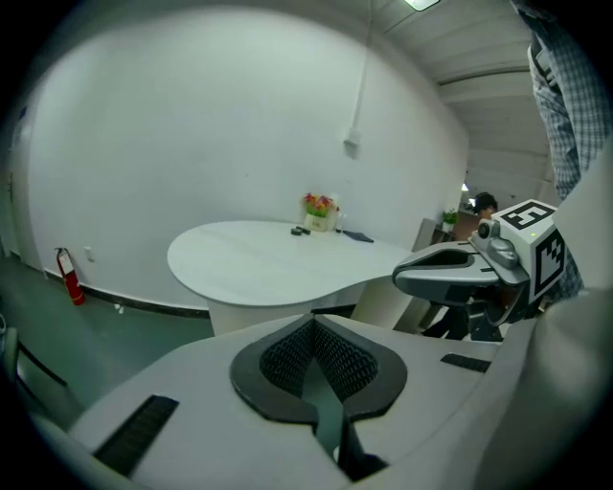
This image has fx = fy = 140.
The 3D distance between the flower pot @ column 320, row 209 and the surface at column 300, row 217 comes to 149 mm.
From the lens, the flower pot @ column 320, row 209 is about 713 mm away.
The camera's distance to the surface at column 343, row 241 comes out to 689 mm.
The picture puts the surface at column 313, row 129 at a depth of 657 mm.
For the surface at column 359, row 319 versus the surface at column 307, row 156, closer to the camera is the surface at column 307, row 156.
